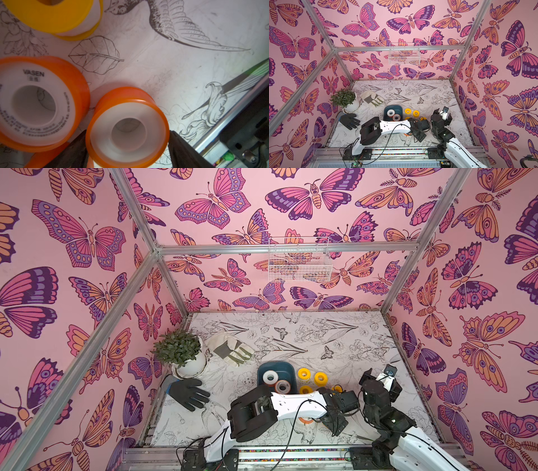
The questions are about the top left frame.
Input: Must the end effector translate rightward to align with the labelled spool at (34, 101)? (yes/no)
Output: no
Input: lateral offset of the yellow spool at (50, 17) from the gripper fingers? (in mm) A rough figure will do.
Output: left 50mm
Input: How far forward must the end effector still travel before its fingertips draw level with the yellow spool at (50, 17)? (in mm) A rough figure will do.
Output: 8mm
Input: From the fingertips, how far forward (along the gripper axis) is the labelled spool at (34, 101)? (in mm) A rough figure will do.
Output: 9mm
Input: Is it an upward or downward move in the gripper's image to point at the labelled spool at (34, 101)?
Output: up
